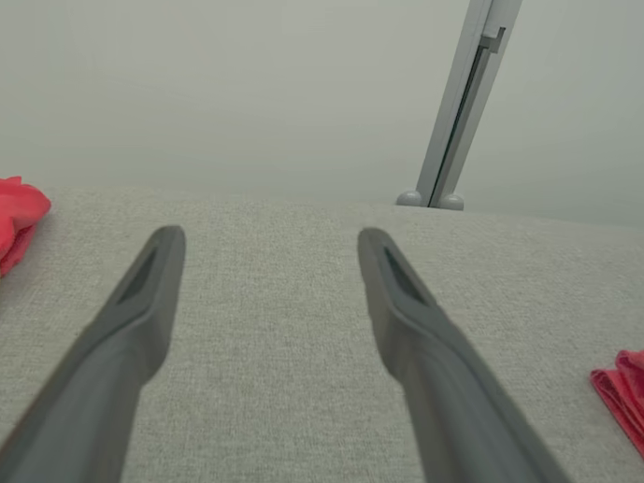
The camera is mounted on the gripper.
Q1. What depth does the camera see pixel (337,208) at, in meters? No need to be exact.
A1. Its depth is about 0.43 m.

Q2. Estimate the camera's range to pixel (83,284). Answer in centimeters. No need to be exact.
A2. Maybe 28 cm.

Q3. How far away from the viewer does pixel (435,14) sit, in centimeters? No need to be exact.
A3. 61 cm or so.

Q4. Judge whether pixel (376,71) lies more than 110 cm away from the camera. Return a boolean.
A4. False

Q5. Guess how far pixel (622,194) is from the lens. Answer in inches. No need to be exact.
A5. Maybe 31 in.

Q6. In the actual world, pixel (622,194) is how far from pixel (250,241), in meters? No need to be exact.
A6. I get 0.71 m.

